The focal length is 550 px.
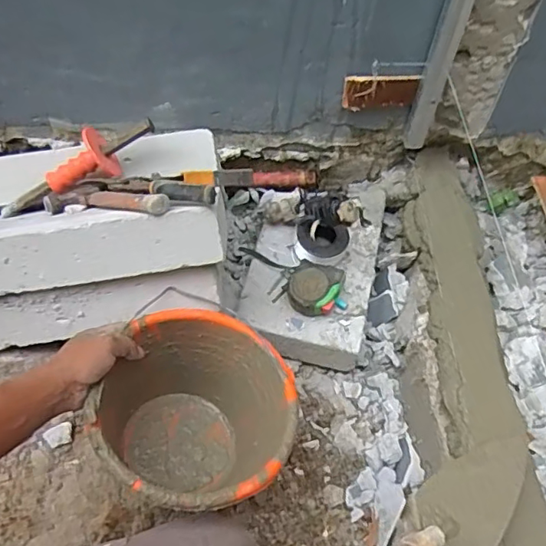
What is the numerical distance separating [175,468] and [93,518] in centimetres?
11.5

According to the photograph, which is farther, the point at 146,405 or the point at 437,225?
the point at 437,225

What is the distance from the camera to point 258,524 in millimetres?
745

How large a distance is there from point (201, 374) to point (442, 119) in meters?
0.606

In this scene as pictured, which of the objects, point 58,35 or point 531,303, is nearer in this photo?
point 58,35

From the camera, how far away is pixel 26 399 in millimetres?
534

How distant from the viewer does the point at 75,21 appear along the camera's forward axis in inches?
32.90

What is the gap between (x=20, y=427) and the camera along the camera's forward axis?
524mm

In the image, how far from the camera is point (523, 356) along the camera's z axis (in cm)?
89.0

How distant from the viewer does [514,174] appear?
1058 millimetres

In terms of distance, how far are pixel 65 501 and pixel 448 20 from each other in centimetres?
84.4

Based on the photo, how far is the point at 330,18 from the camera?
0.816 m

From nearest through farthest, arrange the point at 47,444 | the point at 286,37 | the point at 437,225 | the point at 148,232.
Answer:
the point at 148,232, the point at 47,444, the point at 286,37, the point at 437,225

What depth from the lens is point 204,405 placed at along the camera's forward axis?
80.2 cm

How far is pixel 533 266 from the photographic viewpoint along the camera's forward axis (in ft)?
3.304

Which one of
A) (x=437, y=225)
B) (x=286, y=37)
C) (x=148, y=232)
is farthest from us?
(x=437, y=225)

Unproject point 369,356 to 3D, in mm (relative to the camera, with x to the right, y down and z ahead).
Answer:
(161, 139, 920)

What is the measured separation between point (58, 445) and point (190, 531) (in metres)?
0.251

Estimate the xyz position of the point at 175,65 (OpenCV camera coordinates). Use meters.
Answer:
(-0.156, -0.334, 0.884)

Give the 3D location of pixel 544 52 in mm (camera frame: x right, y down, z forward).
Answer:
(424, -345, 858)

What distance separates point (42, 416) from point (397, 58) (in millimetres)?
708

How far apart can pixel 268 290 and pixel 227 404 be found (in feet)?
0.609

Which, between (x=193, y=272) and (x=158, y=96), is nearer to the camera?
(x=193, y=272)
